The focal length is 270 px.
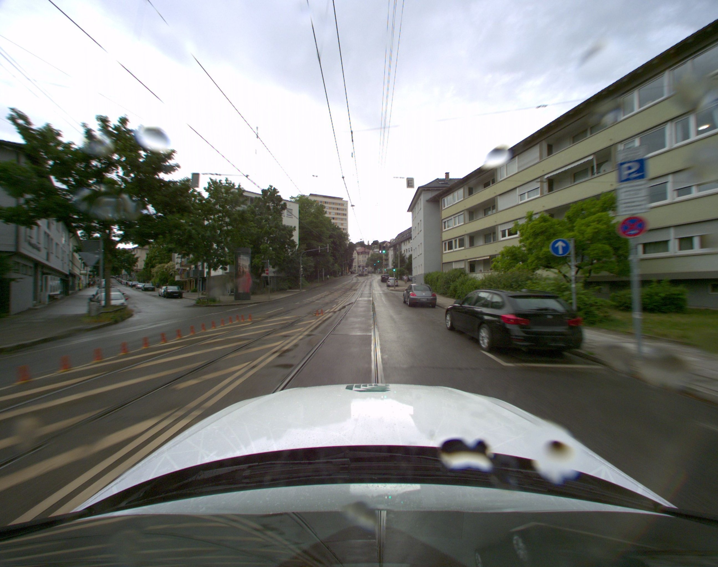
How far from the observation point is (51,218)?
1376 cm

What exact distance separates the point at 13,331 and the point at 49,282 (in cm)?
2710

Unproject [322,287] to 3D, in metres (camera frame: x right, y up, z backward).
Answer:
(-6.87, -0.88, -44.81)

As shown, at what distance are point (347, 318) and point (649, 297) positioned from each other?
12.9 metres

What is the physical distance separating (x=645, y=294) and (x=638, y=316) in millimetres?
2427

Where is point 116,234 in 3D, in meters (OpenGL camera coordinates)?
(-16.18, 3.06, -17.55)

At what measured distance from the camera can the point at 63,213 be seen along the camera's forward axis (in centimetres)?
1306

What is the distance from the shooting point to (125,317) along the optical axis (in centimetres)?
1425

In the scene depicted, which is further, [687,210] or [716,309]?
[687,210]

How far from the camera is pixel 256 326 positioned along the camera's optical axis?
10.1m

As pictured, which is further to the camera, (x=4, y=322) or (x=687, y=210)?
(x=687, y=210)

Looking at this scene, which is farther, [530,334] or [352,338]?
[352,338]

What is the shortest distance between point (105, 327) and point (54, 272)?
29.3 metres

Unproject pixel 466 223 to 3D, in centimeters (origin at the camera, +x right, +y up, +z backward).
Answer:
(1130, 633, -2962)

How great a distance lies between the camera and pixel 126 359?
18.6 feet

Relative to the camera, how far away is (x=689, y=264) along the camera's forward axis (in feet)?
43.9

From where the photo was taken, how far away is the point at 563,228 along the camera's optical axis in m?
14.7

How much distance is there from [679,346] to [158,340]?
13.1 metres

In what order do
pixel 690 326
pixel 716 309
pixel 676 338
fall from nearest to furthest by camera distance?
pixel 676 338 < pixel 690 326 < pixel 716 309

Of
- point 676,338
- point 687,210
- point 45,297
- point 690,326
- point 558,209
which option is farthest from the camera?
point 45,297

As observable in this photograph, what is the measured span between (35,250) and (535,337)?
29988 mm

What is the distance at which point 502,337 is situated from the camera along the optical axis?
542 cm

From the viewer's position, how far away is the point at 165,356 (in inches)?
231
